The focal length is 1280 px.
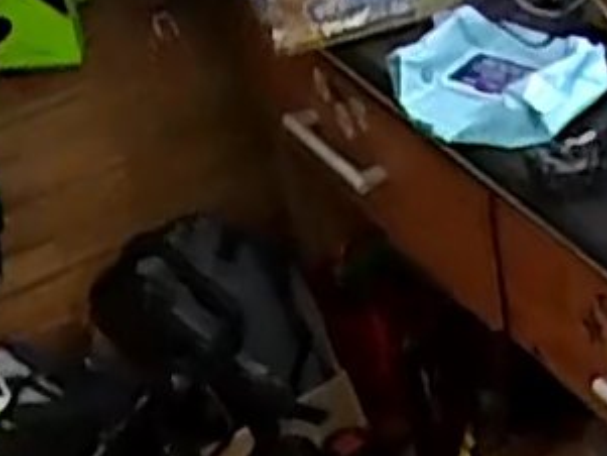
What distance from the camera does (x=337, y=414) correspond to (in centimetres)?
166.7

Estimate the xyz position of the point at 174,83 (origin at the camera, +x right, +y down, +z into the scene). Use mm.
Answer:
(-155, -177, 1634)

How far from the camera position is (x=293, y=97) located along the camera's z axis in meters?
1.35

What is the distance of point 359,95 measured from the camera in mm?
1283

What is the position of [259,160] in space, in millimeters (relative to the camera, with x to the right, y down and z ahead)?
(-56, -90, 1748)

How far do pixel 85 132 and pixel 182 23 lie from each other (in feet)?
0.63

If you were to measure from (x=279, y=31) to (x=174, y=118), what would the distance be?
48.5 cm

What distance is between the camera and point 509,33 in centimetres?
116.4

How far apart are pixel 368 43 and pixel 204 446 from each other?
2.083ft

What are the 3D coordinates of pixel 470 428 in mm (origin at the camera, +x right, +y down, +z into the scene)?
(212, 256, 1615)

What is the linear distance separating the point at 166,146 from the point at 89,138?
120 millimetres

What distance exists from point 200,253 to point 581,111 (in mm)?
694

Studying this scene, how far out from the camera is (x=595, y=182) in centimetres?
97.9

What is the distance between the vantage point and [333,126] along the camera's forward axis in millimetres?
1366

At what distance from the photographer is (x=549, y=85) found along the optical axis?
1.05 metres

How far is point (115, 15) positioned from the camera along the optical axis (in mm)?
1523

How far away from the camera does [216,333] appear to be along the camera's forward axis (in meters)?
1.65
